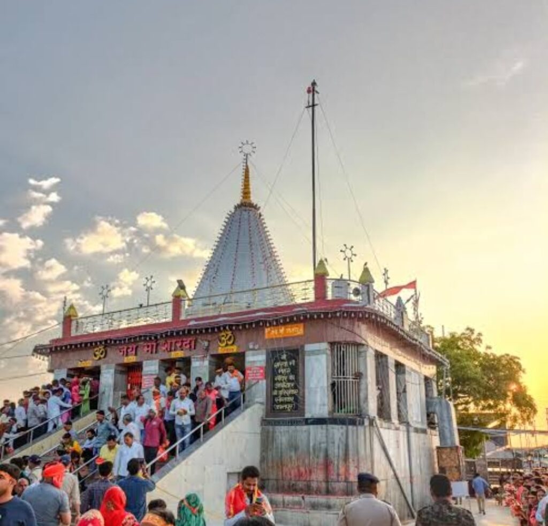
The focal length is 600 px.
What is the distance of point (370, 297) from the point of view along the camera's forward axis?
1938cm

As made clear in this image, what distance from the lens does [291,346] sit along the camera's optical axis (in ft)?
62.5

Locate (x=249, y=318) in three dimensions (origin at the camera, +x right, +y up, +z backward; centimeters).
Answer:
(-82, -184, -1977)

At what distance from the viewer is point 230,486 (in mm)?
17188

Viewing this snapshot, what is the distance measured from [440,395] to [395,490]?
48.3ft

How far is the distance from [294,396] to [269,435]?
1399 millimetres

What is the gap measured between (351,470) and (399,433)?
14.4ft

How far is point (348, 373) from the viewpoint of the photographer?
18.8 metres

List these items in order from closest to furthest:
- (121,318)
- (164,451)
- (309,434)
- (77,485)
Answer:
(77,485), (164,451), (309,434), (121,318)

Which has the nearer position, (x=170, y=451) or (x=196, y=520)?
(x=196, y=520)

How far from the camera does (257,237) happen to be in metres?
30.9

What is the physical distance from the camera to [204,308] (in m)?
25.4

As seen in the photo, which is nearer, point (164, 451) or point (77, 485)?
point (77, 485)

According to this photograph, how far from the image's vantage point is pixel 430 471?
79.4 feet

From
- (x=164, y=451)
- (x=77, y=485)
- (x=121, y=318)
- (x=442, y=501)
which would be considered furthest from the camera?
(x=121, y=318)

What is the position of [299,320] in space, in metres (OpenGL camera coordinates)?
(0.80, -1.82, -19.05)

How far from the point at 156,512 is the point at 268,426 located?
536 inches

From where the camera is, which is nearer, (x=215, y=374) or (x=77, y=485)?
(x=77, y=485)

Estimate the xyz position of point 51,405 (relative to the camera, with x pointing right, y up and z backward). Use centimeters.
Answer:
(-764, -490, -2069)

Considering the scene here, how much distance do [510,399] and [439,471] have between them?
52.1ft

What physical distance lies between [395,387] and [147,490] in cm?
1429

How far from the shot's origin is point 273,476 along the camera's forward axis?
18078mm

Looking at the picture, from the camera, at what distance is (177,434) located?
640 inches
